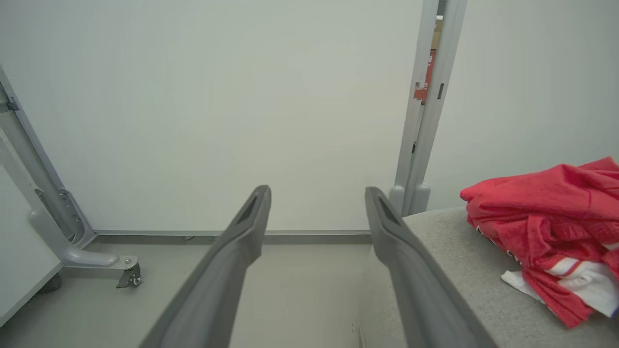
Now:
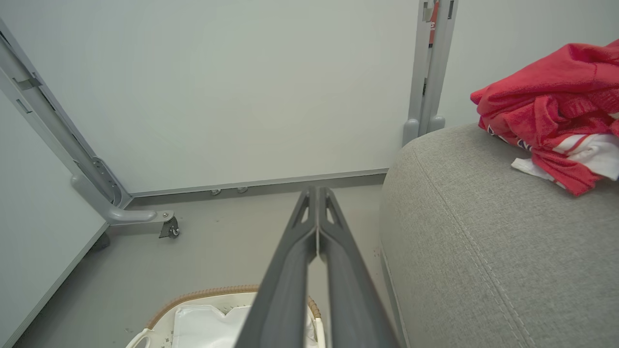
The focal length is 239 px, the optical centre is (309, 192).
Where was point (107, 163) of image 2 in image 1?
[74, 196]
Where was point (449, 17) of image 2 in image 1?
[438, 97]
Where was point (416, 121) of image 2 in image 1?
[402, 187]
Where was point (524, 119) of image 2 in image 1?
[516, 235]
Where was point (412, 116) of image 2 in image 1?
[399, 182]
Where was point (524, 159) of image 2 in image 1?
[515, 273]
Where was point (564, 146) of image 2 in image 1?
[557, 270]
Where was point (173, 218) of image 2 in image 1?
[136, 266]
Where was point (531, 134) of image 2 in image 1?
[523, 252]
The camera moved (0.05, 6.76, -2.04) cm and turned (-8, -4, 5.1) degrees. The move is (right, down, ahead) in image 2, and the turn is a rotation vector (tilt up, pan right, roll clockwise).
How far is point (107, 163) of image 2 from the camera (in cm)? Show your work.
Same point in image 1: (74, 196)
Lens distortion: too large to triangulate
Depth by eye ≈ 75.7 cm
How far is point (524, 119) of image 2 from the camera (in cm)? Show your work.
Same point in image 1: (516, 235)
Lens distortion: too large to triangulate
Depth by eye ≈ 24.1 cm
